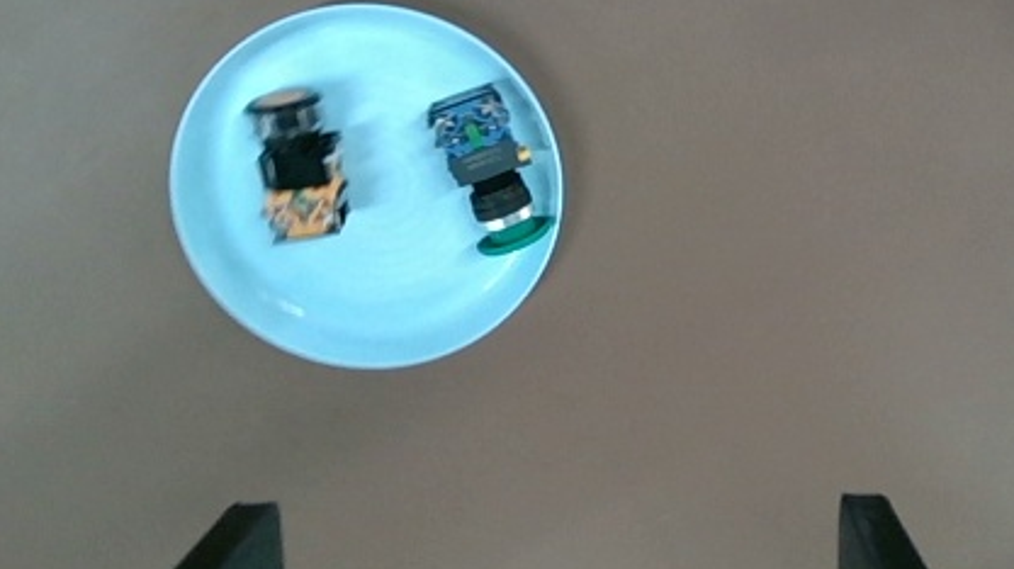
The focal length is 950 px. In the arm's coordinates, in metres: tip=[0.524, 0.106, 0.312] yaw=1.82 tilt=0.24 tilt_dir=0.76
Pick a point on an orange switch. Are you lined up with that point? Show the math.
Orange switch: at (295, 166)
Spot straight below the gripper: (526, 108)
Error right in the image ≈ -0.109 m
Error up in the image ≈ -0.020 m
Image right, in the arm's axes = (cos(yaw), sin(yaw)) = (cos(1.82), sin(1.82)) = (-0.247, 0.969)
Image up, in the arm's axes = (-sin(yaw), cos(yaw)) = (-0.969, -0.247)
Move = error right * image right + error up * image up = -0.109 * (-0.247, 0.969) + (-0.020) * (-0.969, -0.247) = (0.046, -0.101) m
Target = tip + move = (0.524, 0.106) + (0.046, -0.101) = (0.570, 0.005) m
Distance to move = sqrt(0.046^2 + (-0.101)^2) = 0.111 m
Lined up (within 0.02 m)? 0.111 >= 0.02, so no
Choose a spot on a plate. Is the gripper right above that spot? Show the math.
Plate: at (387, 290)
Spot straight below the gripper: (526, 108)
Error right in the image ≈ -0.076 m
Error up in the image ≈ -0.097 m
Image right, in the arm's axes = (cos(yaw), sin(yaw)) = (cos(1.82), sin(1.82)) = (-0.247, 0.969)
Image up, in the arm's axes = (-sin(yaw), cos(yaw)) = (-0.969, -0.247)
Move = error right * image right + error up * image up = -0.076 * (-0.247, 0.969) + (-0.097) * (-0.969, -0.247) = (0.113, -0.050) m
Target = tip + move = (0.524, 0.106) + (0.113, -0.050) = (0.637, 0.056) m
Distance to move = sqrt(0.113^2 + (-0.050)^2) = 0.124 m
Lined up (within 0.02 m)? 0.124 >= 0.02, so no
